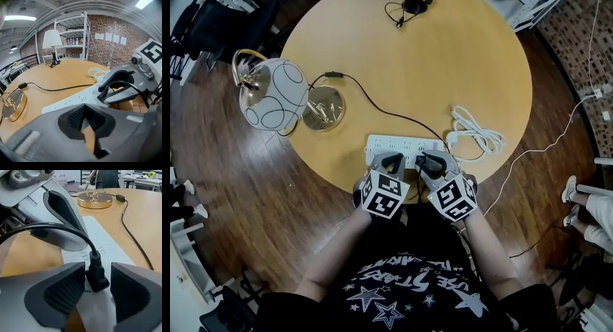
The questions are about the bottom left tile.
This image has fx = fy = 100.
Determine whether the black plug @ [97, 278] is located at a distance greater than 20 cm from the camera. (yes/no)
no
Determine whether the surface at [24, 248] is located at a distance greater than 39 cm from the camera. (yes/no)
no
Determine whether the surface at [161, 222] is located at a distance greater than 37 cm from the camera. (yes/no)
no
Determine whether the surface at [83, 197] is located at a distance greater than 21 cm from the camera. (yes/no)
yes
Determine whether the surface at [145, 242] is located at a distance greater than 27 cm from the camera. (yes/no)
no
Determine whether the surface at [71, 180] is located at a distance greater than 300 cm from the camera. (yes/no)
yes
